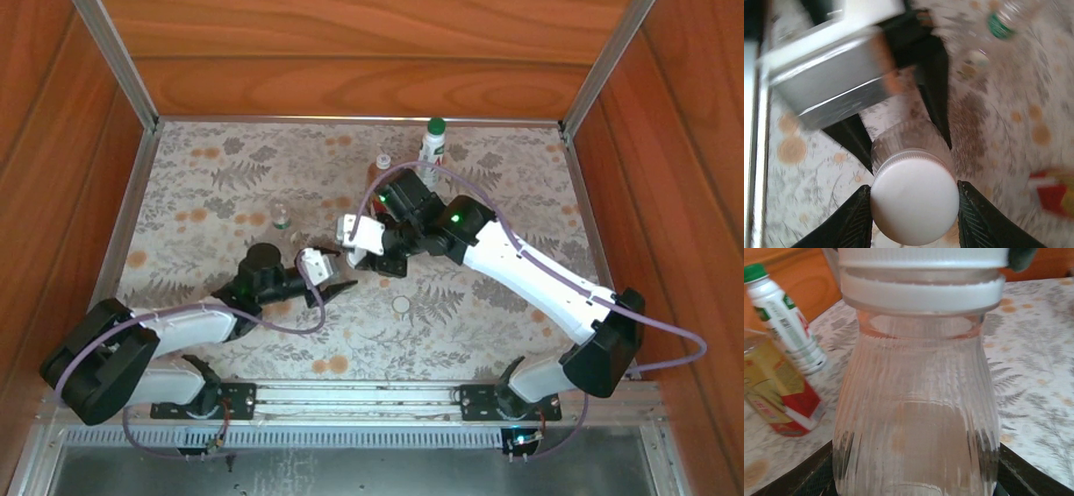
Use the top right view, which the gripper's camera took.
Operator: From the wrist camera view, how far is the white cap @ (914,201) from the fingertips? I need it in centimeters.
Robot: 1.0cm.
